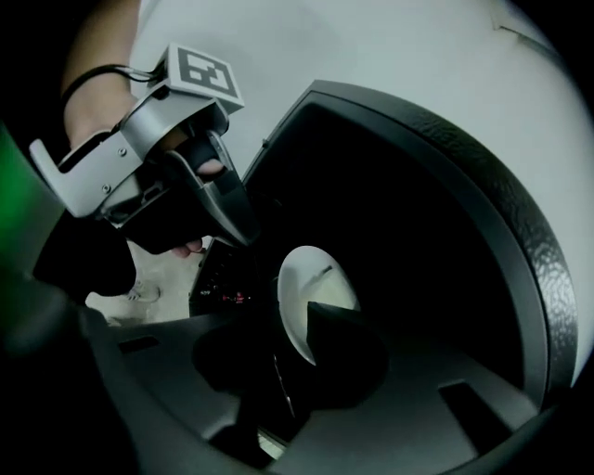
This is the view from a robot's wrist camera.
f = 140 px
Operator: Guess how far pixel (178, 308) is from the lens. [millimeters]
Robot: 606 millimeters
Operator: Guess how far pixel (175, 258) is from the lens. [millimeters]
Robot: 750 millimeters
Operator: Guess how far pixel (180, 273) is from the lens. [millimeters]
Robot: 723 millimeters
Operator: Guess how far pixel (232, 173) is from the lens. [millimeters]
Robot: 94 millimeters
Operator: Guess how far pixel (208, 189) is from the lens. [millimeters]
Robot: 84 millimeters
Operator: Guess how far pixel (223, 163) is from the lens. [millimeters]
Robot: 90 millimeters
